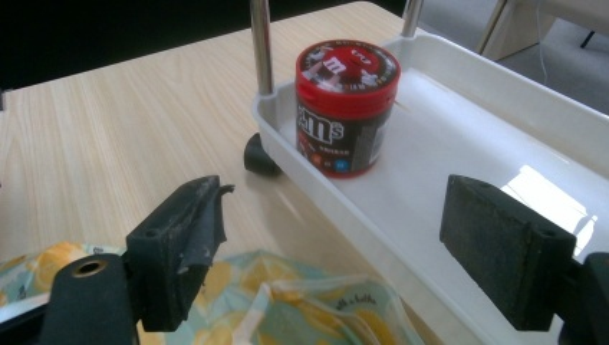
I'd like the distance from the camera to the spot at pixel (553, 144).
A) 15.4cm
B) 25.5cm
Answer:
B)
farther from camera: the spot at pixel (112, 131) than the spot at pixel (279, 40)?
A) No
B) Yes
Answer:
A)
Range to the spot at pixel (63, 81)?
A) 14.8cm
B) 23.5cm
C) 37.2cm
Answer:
C)
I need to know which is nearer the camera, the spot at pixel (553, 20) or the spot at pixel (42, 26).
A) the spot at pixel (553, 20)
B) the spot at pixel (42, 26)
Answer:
B)
